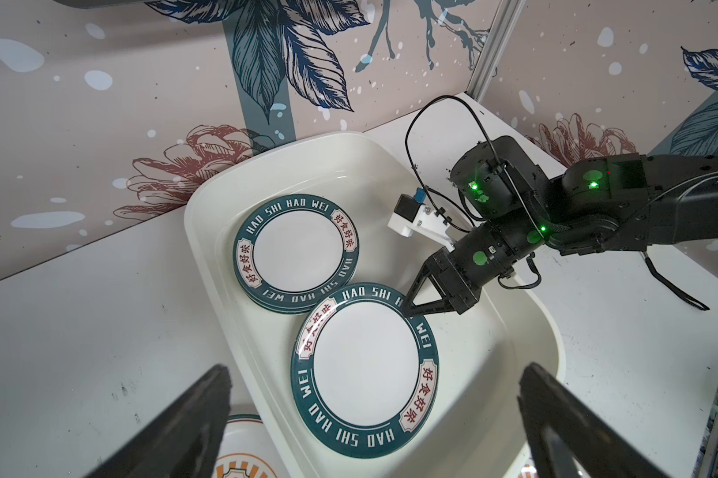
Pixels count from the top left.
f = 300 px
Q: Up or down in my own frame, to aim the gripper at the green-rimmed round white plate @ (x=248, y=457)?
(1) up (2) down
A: (2)
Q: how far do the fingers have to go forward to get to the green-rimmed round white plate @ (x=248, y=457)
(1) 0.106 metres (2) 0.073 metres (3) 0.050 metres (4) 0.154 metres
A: (1)
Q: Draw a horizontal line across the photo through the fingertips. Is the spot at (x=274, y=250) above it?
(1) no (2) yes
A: (2)
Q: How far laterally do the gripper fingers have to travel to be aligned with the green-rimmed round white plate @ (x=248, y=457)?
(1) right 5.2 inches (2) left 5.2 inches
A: (2)
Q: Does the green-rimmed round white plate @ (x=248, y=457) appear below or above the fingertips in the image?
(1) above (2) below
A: (2)
